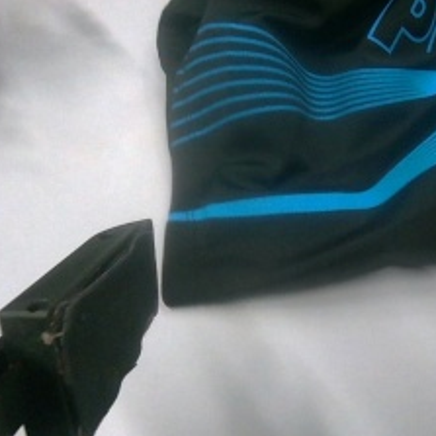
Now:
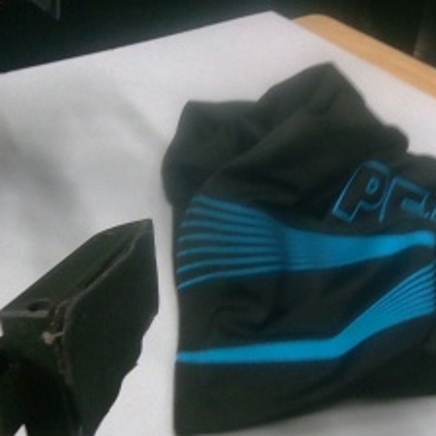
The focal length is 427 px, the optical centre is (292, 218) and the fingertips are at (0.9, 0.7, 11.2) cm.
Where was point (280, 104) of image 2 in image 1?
out of view
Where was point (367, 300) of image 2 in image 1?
[413, 140]
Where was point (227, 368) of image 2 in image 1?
[232, 223]
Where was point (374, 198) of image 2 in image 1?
[420, 26]
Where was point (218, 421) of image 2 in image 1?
[218, 284]
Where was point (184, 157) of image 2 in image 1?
[184, 3]
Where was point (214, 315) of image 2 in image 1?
[214, 169]
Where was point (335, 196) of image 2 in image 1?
[370, 21]
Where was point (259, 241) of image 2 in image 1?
[271, 71]
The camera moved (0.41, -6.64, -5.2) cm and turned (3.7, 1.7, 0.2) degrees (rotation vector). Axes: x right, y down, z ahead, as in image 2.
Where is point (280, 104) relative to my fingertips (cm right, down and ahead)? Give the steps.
Match in image 1: out of view, so can't triangulate
Depth ≈ 28.7 cm
Right of the camera = (x - centre x) · depth / focal length = (280 - 292) · 28.7 / 427 = -0.8 cm
Down from the camera = (y - centre y) · depth / focal length = (104 - 218) · 28.7 / 427 = -7.7 cm
From the fingertips = (right, down, depth) - fingertips = (-0.8, -7.7, 28.7) - (0.9, 0.7, 11.2) = (-1.7, -8.4, 17.5) cm
Would the fingertips close on that exact spot? no
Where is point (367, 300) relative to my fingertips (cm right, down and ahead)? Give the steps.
Match in image 1: (413, 140)
Lens distortion: small
Without the rotation = (413, 140) rotated by (-3.7, -1.7, -0.2) degrees = (398, 168)
Disparity in y = 168 - 300 = -132 px
Pixels from centre = 168 - 218 = -50 px
Depth = (focal length · move down - pixels from centre · move ahead) / disparity = (427 · (-6.64) - (-50) · (-5.2)) / (-132) = (-2835.28 - 260) / (-132) = -3095.28 / (-132) = 23.4 cm
Right of the camera = (x - centre x) · depth / focal length = (367 - 292) · 23.4 / 427 = 4.1 cm
Down from the camera = (y - centre y) · depth / focal length = (300 - 218) · 23.4 / 427 = 4.5 cm
From the fingertips = (right, down, depth) - fingertips = (4.1, 4.5, 23.4) - (0.9, 0.7, 11.2) = (3.2, 3.8, 12.2) cm
Would the fingertips close on that exact spot? no
